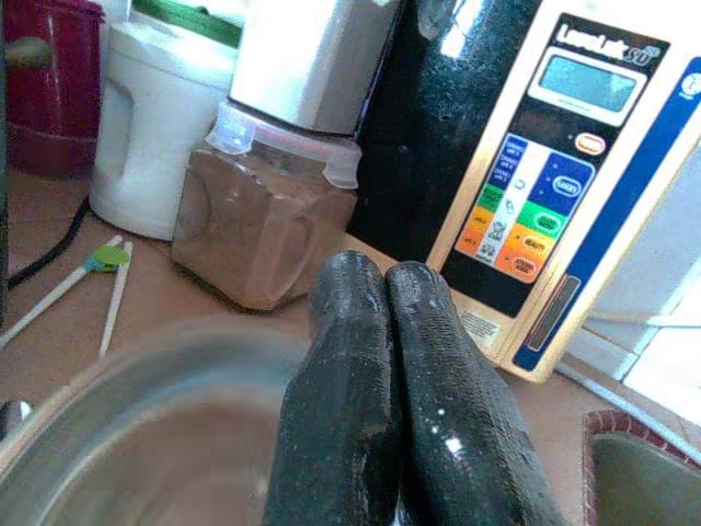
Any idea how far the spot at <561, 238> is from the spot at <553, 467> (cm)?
17 cm
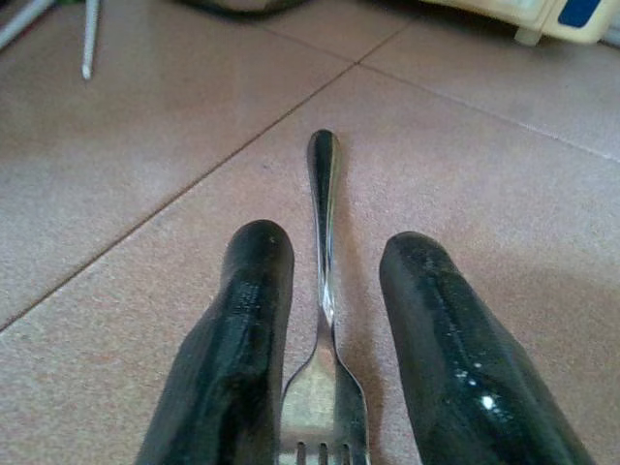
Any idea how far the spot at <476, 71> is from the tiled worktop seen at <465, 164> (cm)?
11 cm
